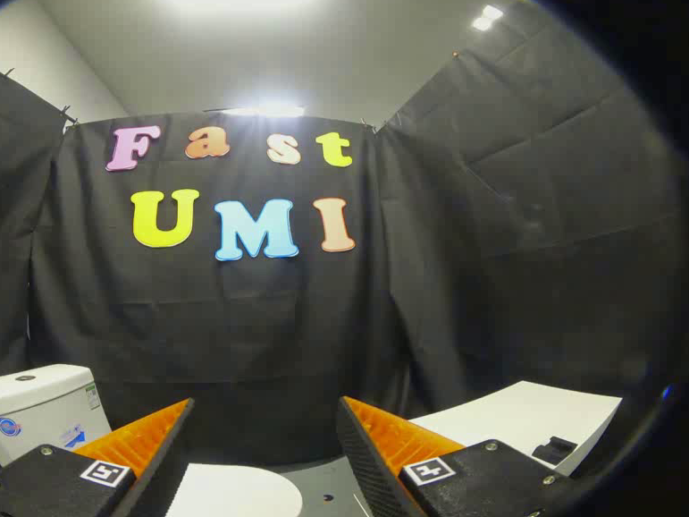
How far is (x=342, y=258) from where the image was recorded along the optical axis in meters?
1.43

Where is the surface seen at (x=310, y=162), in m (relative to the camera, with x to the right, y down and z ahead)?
(-0.168, -0.626, 1.577)

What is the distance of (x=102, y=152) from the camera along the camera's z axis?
1091 mm

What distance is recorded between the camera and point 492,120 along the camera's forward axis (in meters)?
0.94

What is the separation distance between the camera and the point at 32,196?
0.77 m

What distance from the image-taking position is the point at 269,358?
1.12m

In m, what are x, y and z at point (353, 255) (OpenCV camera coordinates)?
(0.046, -0.018, 1.457)

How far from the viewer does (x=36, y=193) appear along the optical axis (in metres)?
0.80

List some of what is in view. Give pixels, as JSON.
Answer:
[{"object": "white tabletop", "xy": [525, 420]}, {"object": "white cistern", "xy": [34, 411]}]

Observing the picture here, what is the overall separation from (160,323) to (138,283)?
223 mm

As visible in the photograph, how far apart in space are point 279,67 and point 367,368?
10.323 feet

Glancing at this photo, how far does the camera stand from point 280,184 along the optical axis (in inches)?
56.80

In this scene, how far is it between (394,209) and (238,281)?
873mm

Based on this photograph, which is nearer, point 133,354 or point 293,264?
point 133,354

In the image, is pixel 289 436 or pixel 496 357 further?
pixel 289 436

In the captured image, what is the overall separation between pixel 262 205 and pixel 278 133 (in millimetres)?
600

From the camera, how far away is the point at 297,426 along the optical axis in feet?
3.52

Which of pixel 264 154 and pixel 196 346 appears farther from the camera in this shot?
pixel 264 154
